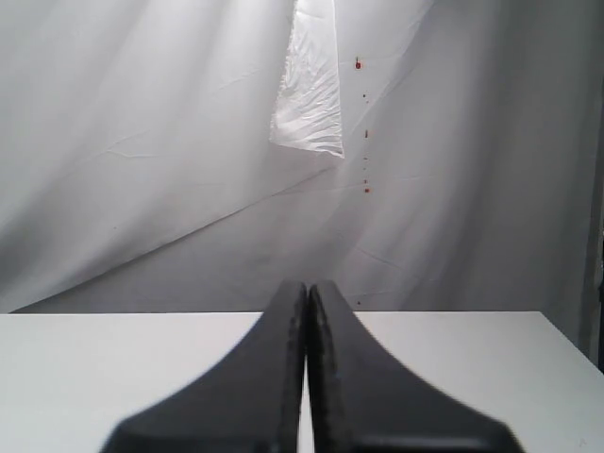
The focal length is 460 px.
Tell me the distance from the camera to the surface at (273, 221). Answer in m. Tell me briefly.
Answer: Around 0.981 m.
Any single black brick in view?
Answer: No
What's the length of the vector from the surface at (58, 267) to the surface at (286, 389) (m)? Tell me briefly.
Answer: Approximately 1.035 m.
